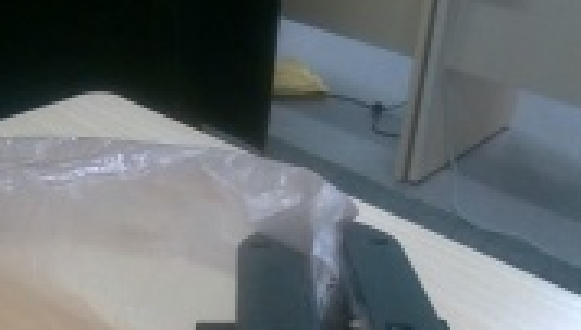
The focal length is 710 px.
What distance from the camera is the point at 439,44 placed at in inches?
68.00

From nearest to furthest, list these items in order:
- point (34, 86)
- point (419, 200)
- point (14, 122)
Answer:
point (14, 122)
point (34, 86)
point (419, 200)

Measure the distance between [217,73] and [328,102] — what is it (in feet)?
3.10

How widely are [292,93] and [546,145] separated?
816 mm

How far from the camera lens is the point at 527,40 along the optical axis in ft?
5.30

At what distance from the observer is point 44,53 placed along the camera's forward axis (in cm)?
115.1

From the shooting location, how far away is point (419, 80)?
5.806ft

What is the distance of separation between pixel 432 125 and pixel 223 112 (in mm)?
606

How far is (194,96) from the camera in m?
1.47

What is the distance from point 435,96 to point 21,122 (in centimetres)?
134.7

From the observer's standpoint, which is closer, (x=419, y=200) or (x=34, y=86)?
(x=34, y=86)

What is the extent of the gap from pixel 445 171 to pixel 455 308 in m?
1.64

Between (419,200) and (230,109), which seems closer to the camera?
(230,109)

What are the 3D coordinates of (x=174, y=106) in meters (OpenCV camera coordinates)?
(-0.234, -0.116, 1.430)

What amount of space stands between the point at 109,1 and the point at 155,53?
14.8cm

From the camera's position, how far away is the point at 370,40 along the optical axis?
184.9 centimetres

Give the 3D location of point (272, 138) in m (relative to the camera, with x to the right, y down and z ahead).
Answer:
(-0.056, -0.075, 2.142)

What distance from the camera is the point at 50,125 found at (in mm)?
600

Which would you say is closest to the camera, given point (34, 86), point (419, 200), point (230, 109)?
point (34, 86)

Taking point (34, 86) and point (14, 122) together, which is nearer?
point (14, 122)

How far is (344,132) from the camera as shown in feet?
7.20

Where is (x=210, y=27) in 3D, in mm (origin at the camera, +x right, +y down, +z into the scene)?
(-160, -268, 1425)

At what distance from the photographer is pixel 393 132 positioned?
2.19 meters
